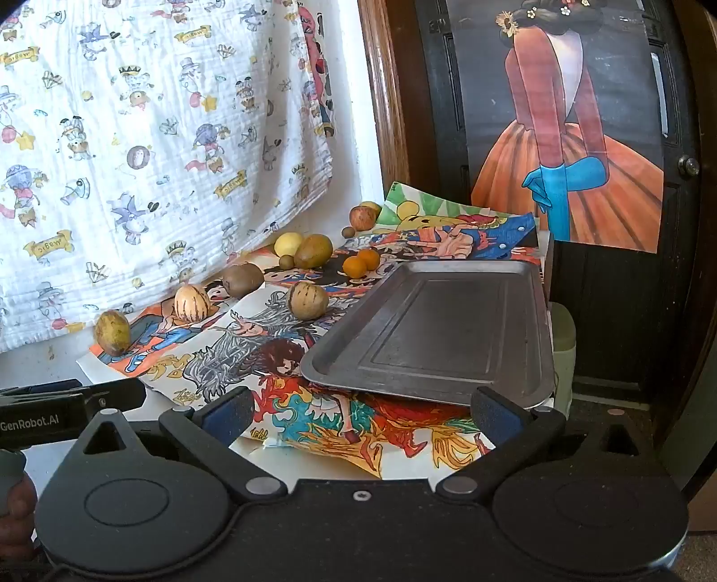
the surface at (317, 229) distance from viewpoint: 29.3 inches
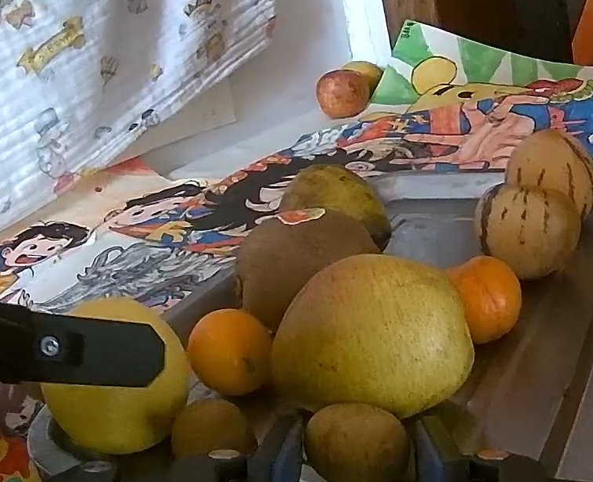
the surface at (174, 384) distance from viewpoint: 7.5 inches
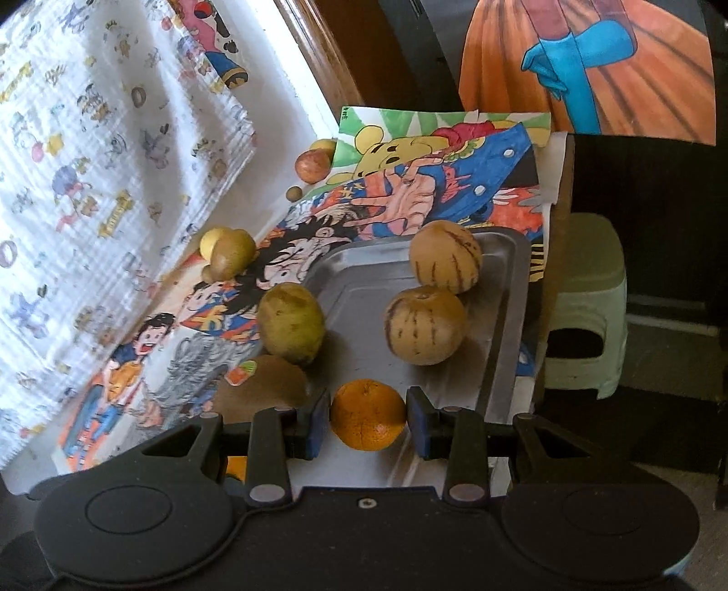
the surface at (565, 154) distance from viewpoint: 13.1 inches
